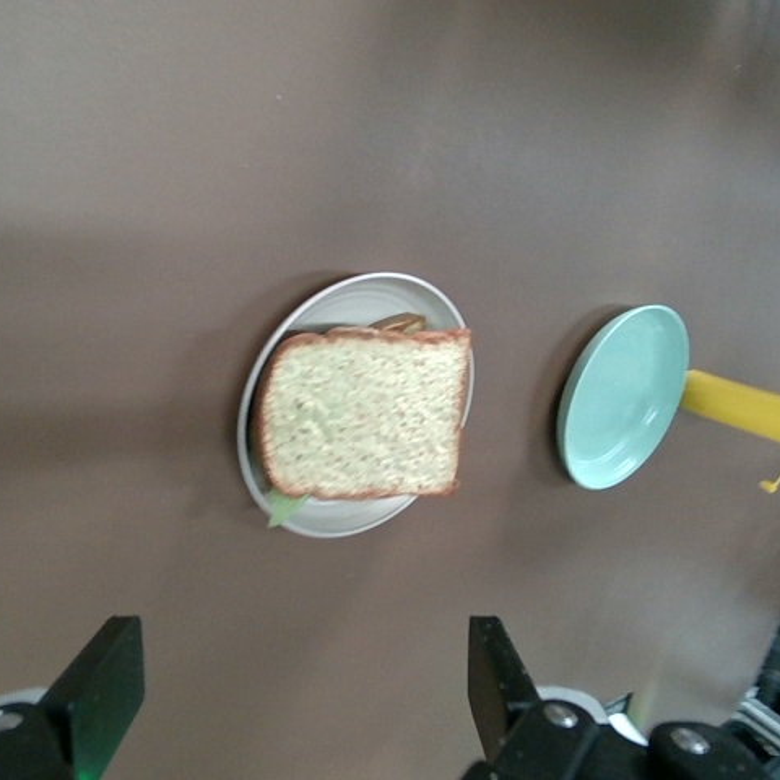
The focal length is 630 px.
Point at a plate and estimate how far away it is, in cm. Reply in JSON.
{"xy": [624, 389], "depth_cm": 66.0}
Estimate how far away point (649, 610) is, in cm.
91.6
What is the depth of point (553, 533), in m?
0.693
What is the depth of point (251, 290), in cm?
39.7
